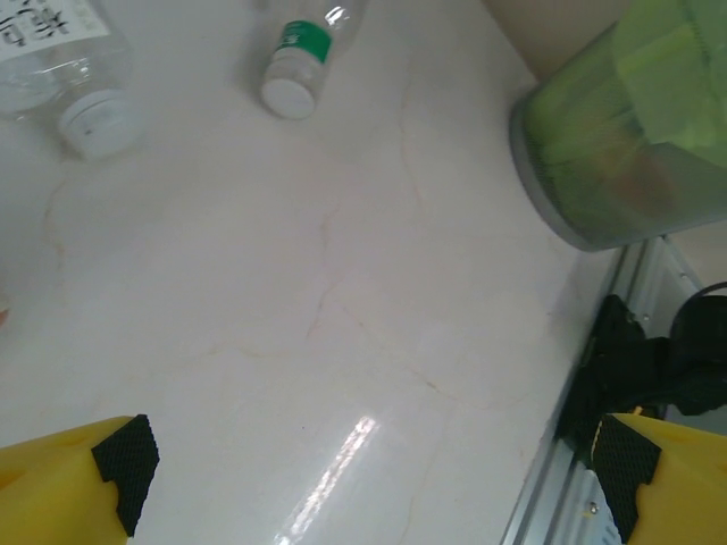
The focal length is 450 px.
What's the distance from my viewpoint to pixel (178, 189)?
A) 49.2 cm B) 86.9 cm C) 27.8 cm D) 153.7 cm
C)
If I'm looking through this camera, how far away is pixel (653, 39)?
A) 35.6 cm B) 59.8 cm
A)
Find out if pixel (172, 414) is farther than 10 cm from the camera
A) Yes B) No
A)
